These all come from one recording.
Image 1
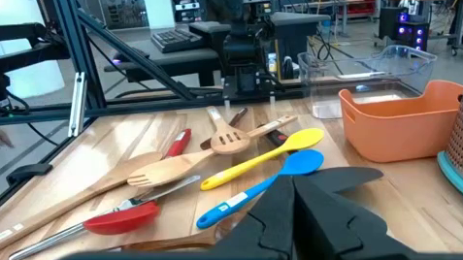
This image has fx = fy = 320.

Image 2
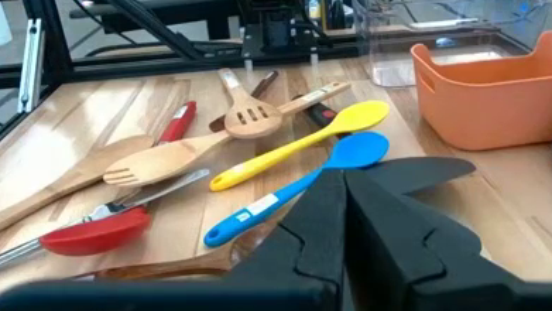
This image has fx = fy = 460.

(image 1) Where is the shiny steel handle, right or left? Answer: Left
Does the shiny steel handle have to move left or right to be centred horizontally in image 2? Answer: Right
